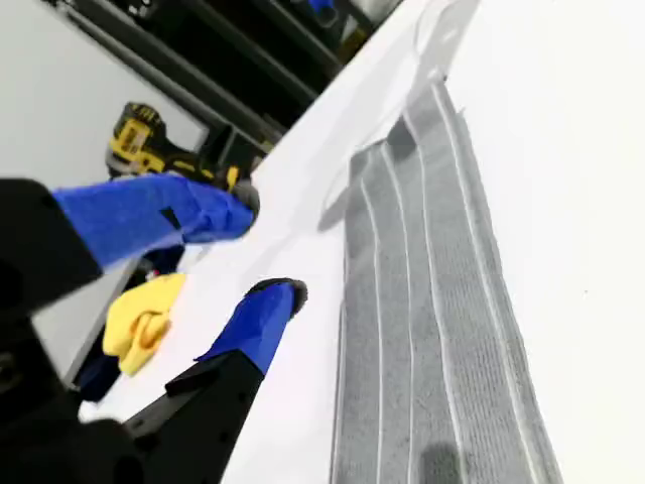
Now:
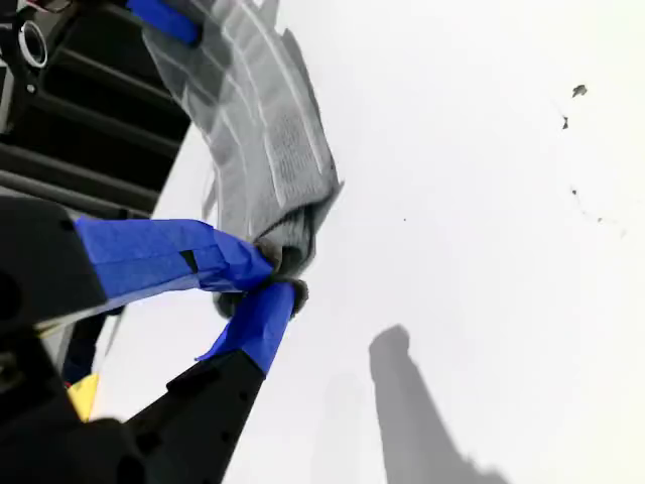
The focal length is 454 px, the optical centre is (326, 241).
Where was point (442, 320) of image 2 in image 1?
[614, 403]
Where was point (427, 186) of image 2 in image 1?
[628, 275]
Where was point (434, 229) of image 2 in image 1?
[626, 319]
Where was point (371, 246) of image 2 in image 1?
[545, 302]
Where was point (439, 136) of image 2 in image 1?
out of view
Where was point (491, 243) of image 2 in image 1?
out of view
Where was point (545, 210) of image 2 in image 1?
out of view
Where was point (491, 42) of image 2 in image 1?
out of view
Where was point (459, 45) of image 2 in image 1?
out of view
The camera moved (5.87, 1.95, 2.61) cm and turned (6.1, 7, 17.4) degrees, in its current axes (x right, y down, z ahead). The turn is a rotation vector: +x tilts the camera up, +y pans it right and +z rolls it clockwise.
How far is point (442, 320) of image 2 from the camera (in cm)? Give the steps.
In image 1: (614, 403)
Lens distortion: small
Corrected for the turn = (614, 403) rotated by (-6.1, -7, -17.4) degrees = (590, 361)
Parallax in x = 590 - 442 = 148 px
Pixels from centre = 590 - 326 = 264 px
Depth = (focal length * move right - pixels from centre * move ahead) / parallax = (454 * 5.87 - 264 * 2.61) / 148 = (2664.98 - 689.04) / 148 = 1975.94 / 148 = 13.4 cm
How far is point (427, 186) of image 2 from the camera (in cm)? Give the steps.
In image 1: (628, 275)
Lens distortion: small
Corrected for the turn = (628, 275) rotated by (-6.1, -7, -17.4) degrees = (559, 241)
Parallax in x = 559 - 427 = 132 px
Pixels from centre = 559 - 326 = 233 px
Depth = (focal length * move right - pixels from centre * move ahead) / parallax = (454 * 5.87 - 233 * 2.61) / 132 = (2664.98 - 608.13) / 132 = 2056.85 / 132 = 15.6 cm
